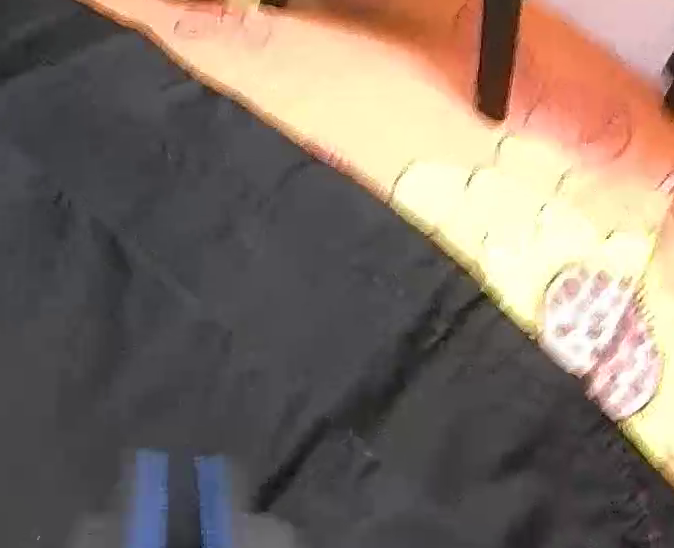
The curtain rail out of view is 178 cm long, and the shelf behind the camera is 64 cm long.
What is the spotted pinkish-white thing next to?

The edge of the black material

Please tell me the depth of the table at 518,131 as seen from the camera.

23.9 centimetres.

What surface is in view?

It is a brightly lit yellow-orange surface with thin dark curved marks on it.

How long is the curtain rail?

The curtain rail is 178 cm long.

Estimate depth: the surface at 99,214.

17.3 centimetres.

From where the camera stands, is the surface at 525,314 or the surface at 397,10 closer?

The surface at 525,314.

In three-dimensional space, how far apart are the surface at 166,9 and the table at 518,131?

15.5 centimetres.

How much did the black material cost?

Can't tell from the photo

